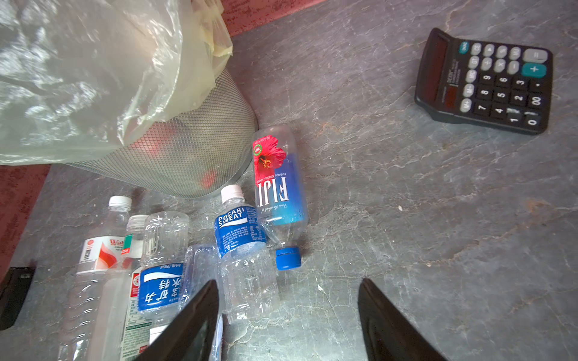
Input: Has the surface at 454,54 got more than 42 cm of space between it and the camera?
[1] Yes
[2] No
Output: [2]
Input: In the actual world, the surface at 97,205 is how far from the surface at 318,192?
[1] 48.8 cm
[2] 12.3 cm
[3] 24.5 cm
[4] 97.3 cm
Output: [1]
Input: Let me know the depth of the surface at 318,192.
[1] 7.1 cm
[2] 18.6 cm
[3] 30.0 cm
[4] 11.5 cm
Output: [3]
Input: Measure how far the surface at 454,54 and the surface at 204,146 are from each other.
[1] 35.7 cm
[2] 21.0 cm
Output: [1]
Input: How far is the surface at 230,160 from where the picture was taken?
[1] 31.3 cm
[2] 112.1 cm
[3] 59.3 cm
[4] 16.6 cm
Output: [1]
Input: How far away does the surface at 97,205 sit from the point where this was shot?
[1] 81.1 cm
[2] 147.6 cm
[3] 44.6 cm
[4] 268.7 cm
Output: [3]
Input: What's the camera's distance to the surface at 204,146?
[1] 15.3 cm
[2] 26.2 cm
[3] 8.9 cm
Output: [2]
